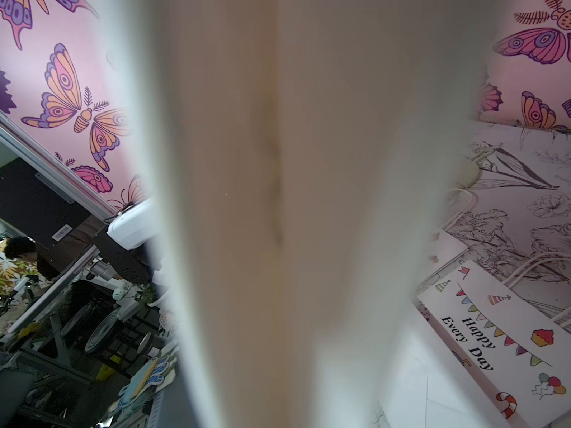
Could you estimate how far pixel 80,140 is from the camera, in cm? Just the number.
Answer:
62.9
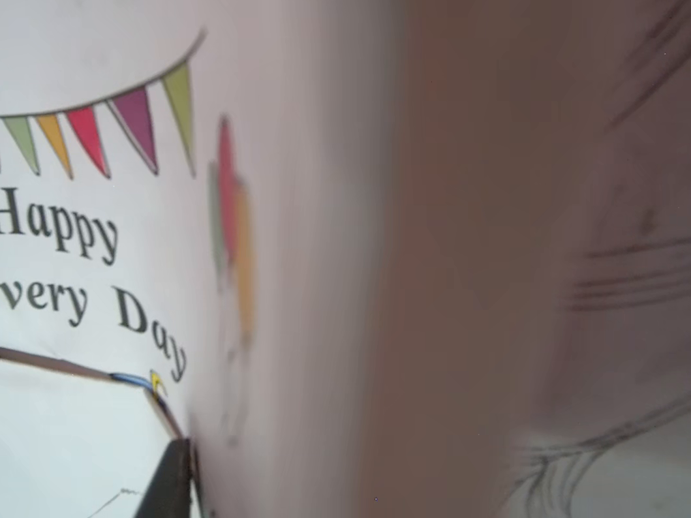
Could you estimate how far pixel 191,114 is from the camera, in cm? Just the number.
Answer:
7.4
